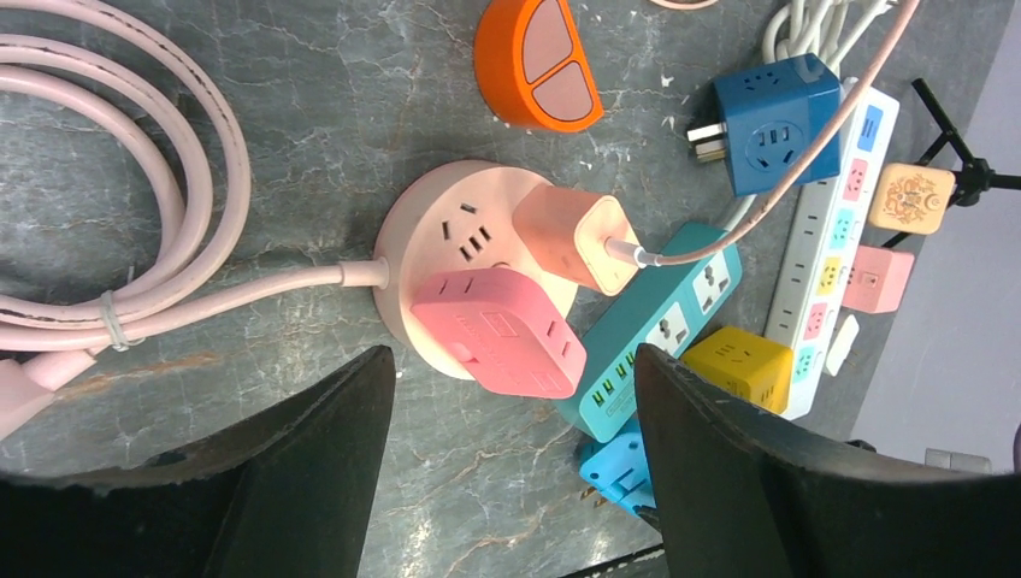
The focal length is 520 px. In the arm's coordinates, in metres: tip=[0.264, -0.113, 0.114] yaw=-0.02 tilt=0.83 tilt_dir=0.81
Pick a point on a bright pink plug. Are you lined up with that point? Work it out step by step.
Bright pink plug: at (483, 310)
Spot straight below the gripper: (398, 291)
Gap right in the picture: about 0.015 m
Gap up in the picture: about -0.001 m
Picture right, in the arm's axes = (cos(yaw), sin(yaw)) = (cos(-0.02), sin(-0.02)) = (1.000, -0.020)
Picture up, in the arm's axes = (-sin(yaw), cos(yaw)) = (0.020, 1.000)
Move = gap right * picture right + gap up * picture up = 0.015 * (1.000, -0.020) + (-0.001) * (0.020, 1.000) = (0.015, -0.001) m
Target = tip + move = (0.264, -0.113) + (0.015, -0.001) = (0.279, -0.114) m
Distance to move = sqrt(0.015^2 + (-0.001)^2) = 0.015 m
Lined up (within 0.02 m)? 0.015 < 0.02, so yes
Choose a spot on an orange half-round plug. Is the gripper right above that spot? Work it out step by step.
Orange half-round plug: at (537, 84)
Spot straight below the gripper: (398, 291)
Gap right in the picture: about 0.066 m
Gap up in the picture: about 0.079 m
Picture right, in the arm's axes = (cos(yaw), sin(yaw)) = (cos(-0.02), sin(-0.02)) = (1.000, -0.020)
Picture up, in the arm's axes = (-sin(yaw), cos(yaw)) = (0.020, 1.000)
Move = gap right * picture right + gap up * picture up = 0.066 * (1.000, -0.020) + 0.079 * (0.020, 1.000) = (0.068, 0.078) m
Target = tip + move = (0.264, -0.113) + (0.068, 0.078) = (0.332, -0.035) m
Distance to move = sqrt(0.068^2 + 0.078^2) = 0.103 m
Lined up (within 0.02 m)? 0.103 >= 0.02, so no
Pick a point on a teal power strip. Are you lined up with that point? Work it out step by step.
Teal power strip: at (661, 312)
Spot straight below the gripper: (398, 291)
Gap right in the picture: about 0.168 m
Gap up in the picture: about -0.047 m
Picture right, in the arm's axes = (cos(yaw), sin(yaw)) = (cos(-0.02), sin(-0.02)) = (1.000, -0.020)
Picture up, in the arm's axes = (-sin(yaw), cos(yaw)) = (0.020, 1.000)
Move = gap right * picture right + gap up * picture up = 0.168 * (1.000, -0.020) + (-0.047) * (0.020, 1.000) = (0.167, -0.050) m
Target = tip + move = (0.264, -0.113) + (0.167, -0.050) = (0.431, -0.163) m
Distance to move = sqrt(0.167^2 + (-0.050)^2) = 0.174 m
Lined up (within 0.02 m)? 0.174 >= 0.02, so no
